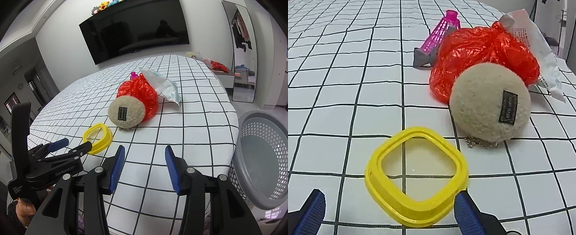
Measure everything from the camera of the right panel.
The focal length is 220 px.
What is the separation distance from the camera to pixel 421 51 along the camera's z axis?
25.4cm

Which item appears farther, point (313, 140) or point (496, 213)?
point (313, 140)

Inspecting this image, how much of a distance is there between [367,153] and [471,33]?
151mm

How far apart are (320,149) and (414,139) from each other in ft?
0.27

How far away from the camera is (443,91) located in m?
0.21

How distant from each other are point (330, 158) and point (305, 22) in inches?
15.04

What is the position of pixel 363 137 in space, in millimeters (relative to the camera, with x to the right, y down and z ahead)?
(-59, 17, 178)

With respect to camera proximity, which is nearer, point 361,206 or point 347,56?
point 361,206

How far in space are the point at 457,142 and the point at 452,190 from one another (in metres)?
0.06

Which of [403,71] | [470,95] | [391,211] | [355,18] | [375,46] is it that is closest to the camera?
[391,211]

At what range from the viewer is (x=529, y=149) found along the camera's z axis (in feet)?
0.63

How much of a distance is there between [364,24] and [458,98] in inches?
11.52

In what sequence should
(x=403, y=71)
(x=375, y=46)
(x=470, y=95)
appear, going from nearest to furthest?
(x=470, y=95) → (x=403, y=71) → (x=375, y=46)

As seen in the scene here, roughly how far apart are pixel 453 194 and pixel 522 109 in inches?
3.54

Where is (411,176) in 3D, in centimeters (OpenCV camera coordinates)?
(-1.5, 4.4, 15.7)

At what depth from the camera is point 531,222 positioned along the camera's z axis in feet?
0.46

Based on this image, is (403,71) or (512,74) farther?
(403,71)

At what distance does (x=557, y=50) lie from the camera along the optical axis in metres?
2.87

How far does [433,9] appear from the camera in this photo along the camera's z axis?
0.46 meters

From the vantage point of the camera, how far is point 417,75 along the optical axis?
0.830 ft

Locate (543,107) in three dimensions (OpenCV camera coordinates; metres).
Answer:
(0.141, -0.015, 0.246)

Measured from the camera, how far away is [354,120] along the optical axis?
191 mm

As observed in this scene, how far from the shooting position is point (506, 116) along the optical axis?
0.532 feet
